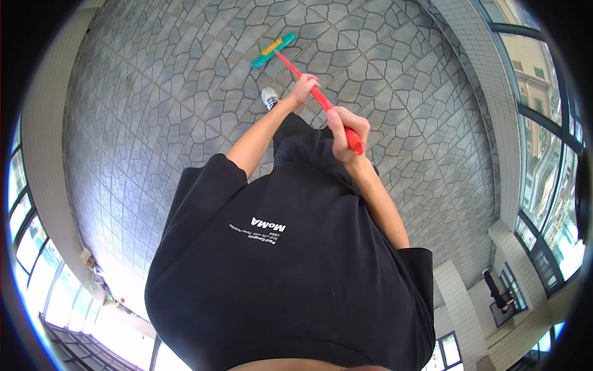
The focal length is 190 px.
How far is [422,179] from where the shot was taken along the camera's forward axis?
1.629m

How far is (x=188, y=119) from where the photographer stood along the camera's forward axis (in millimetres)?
1278

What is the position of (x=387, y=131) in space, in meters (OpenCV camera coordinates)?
(0.721, -0.538, 1.396)

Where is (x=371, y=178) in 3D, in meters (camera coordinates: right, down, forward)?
(0.139, -0.036, 0.357)

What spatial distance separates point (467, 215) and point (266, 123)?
2938 millimetres

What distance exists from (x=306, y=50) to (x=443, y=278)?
354.5 centimetres

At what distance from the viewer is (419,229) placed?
2.013 meters

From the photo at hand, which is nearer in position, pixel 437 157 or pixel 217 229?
pixel 217 229

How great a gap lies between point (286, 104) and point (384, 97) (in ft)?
3.831

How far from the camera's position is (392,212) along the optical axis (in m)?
0.371

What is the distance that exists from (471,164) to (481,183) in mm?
468

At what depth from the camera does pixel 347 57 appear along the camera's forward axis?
1.052 meters

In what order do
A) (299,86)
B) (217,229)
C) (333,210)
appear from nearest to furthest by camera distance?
(217,229) < (333,210) < (299,86)

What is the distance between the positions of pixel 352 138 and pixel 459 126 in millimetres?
1871

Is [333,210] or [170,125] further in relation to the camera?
[170,125]

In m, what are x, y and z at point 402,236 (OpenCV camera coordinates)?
(0.227, 0.088, 0.374)

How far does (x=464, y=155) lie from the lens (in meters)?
1.456

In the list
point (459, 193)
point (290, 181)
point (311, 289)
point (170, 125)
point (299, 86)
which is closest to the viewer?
point (311, 289)

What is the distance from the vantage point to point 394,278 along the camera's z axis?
8.94 inches

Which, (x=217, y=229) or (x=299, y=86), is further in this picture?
(x=299, y=86)

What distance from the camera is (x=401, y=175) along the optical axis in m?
1.613

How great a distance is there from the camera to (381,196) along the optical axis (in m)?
0.366

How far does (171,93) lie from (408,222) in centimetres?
271.4
